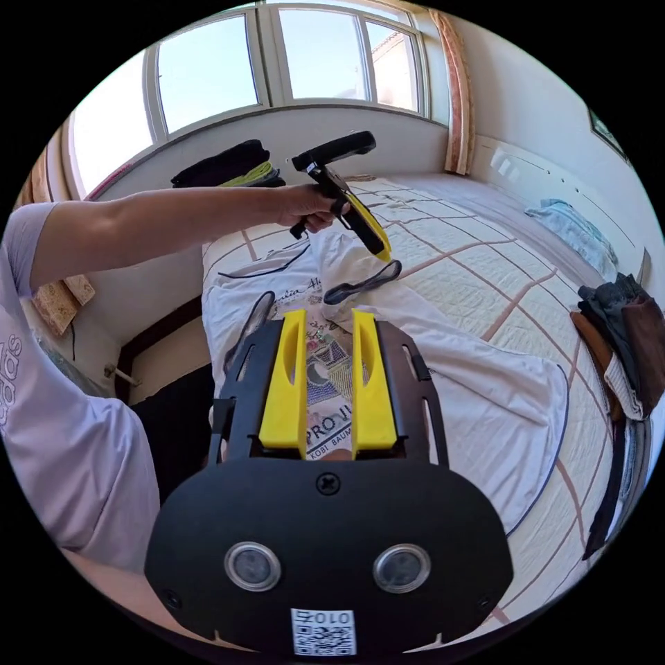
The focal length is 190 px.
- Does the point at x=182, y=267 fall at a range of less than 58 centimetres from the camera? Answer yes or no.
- No
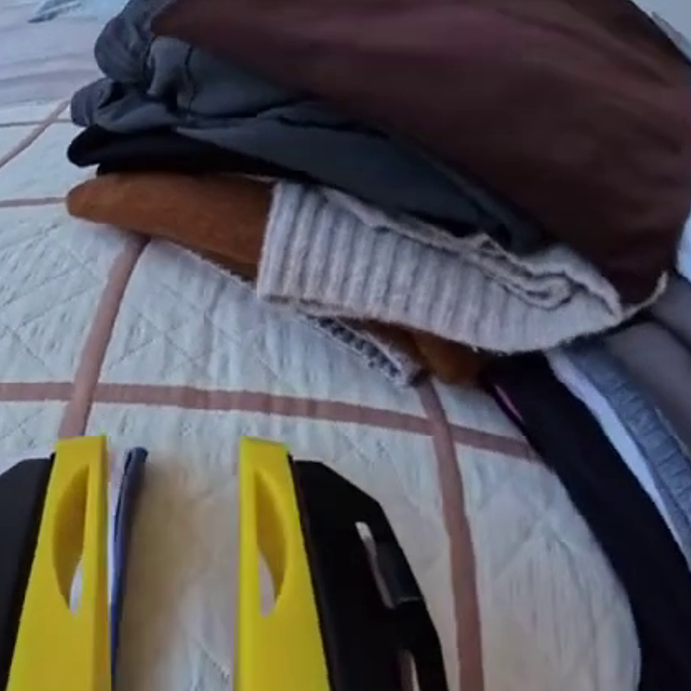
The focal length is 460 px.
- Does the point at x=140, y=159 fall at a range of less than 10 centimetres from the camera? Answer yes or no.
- No
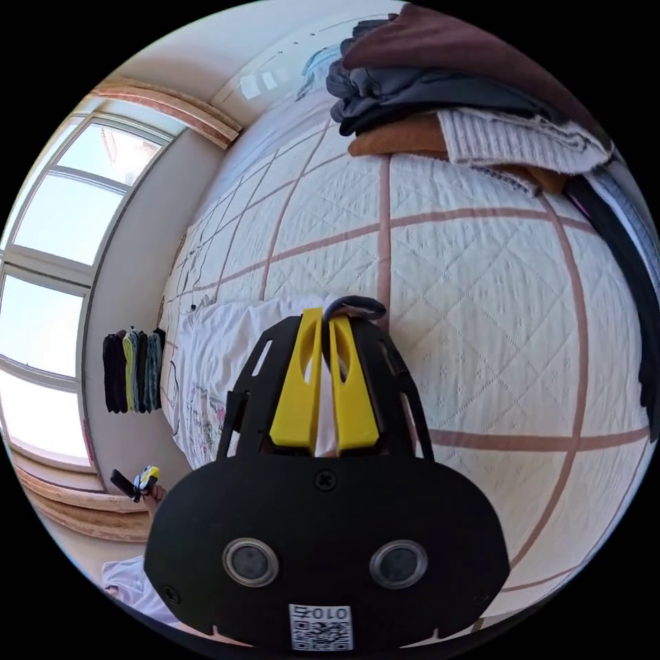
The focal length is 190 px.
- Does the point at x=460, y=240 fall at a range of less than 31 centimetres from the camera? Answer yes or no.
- Yes
